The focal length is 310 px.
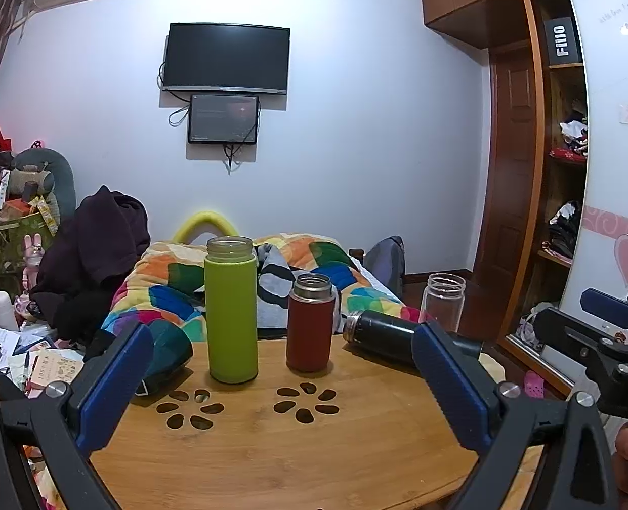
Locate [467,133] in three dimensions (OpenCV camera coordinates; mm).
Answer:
(1292, -969, 2210)

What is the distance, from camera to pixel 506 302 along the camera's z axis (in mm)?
2143

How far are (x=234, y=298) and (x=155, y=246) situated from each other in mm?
822

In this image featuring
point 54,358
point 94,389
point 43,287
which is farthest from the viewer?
point 43,287

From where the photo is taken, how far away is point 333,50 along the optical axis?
1.711 metres

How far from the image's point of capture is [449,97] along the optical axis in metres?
2.066

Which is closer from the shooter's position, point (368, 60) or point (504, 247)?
point (368, 60)

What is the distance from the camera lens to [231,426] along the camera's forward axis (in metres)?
0.291

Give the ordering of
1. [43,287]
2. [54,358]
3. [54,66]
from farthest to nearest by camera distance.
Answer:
[54,66] → [43,287] → [54,358]

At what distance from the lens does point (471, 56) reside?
2019 mm

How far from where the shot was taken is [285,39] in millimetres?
1552

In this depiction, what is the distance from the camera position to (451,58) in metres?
1.972

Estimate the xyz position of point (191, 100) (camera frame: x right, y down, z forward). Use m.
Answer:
(-0.686, -0.876, 1.516)

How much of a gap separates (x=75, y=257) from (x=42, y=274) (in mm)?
180

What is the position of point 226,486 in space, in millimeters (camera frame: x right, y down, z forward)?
(-70, 207, 210)

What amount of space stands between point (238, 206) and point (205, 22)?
1.193 meters

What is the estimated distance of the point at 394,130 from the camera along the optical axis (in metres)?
2.009

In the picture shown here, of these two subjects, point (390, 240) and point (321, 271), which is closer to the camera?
point (321, 271)

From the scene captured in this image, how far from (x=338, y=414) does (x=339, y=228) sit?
1.822 meters

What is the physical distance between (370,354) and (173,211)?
64.63 inches

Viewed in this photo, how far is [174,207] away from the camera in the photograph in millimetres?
1735

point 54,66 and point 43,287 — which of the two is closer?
point 43,287

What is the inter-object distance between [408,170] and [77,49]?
8.023ft
